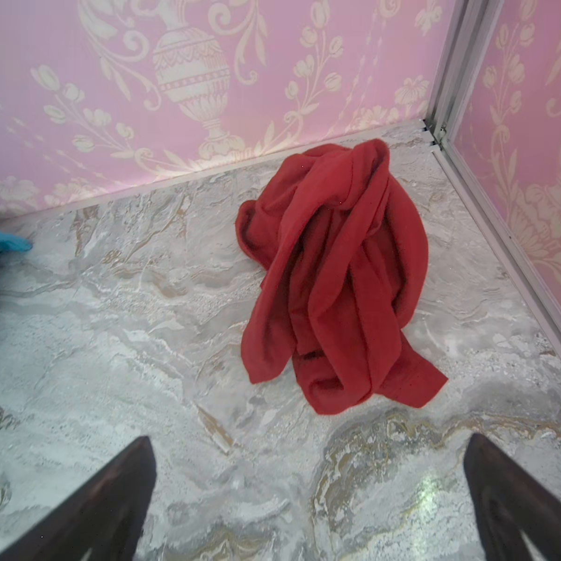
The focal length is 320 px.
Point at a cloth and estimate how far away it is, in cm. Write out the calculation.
Pixel: (331, 228)
Edge pixels: (261, 291), (426, 268)
Size in the image = √((426 − 261)² + (291 − 268)²) = 167 px
Actual size ≈ 14.4 cm
Distance from the camera = focal length × actual size / size in the image = 320 × 14.4 / 167 = 27.6 cm
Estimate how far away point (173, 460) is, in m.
0.274
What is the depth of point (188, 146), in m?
0.429
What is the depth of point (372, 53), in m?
0.387
